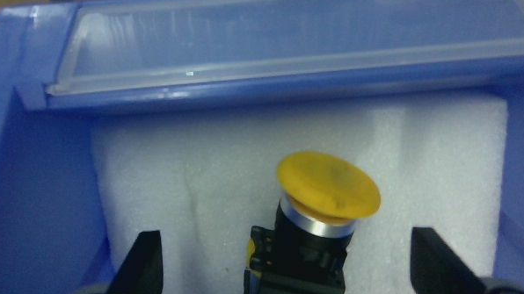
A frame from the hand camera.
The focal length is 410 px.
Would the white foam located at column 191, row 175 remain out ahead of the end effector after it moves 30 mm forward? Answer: No.
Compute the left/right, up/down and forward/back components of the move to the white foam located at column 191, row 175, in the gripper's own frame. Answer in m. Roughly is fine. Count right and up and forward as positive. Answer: -0.04, 0.02, 0.01
